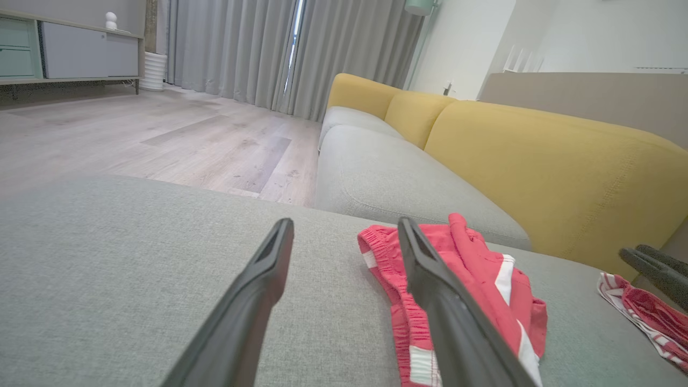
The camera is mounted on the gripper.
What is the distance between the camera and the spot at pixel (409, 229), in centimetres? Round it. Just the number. 10
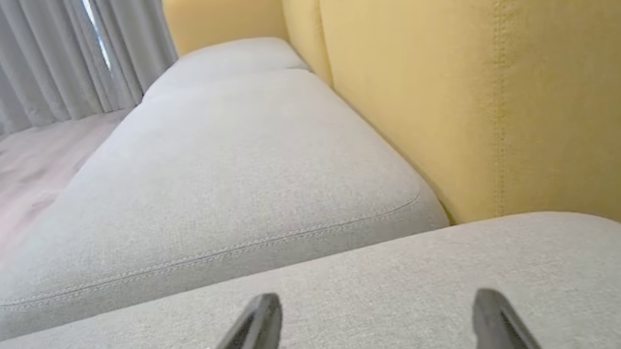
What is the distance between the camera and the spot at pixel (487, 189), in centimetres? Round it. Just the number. 54
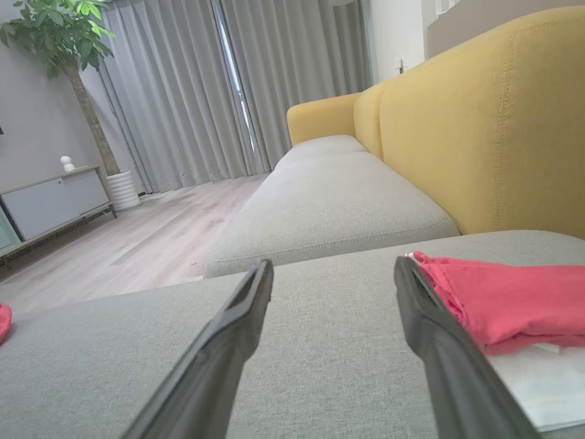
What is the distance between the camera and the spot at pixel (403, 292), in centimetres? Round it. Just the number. 9
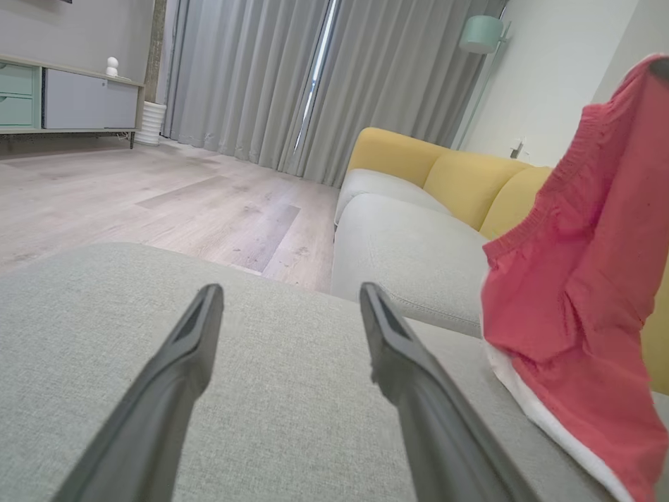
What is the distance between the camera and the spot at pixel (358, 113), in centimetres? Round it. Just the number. 354
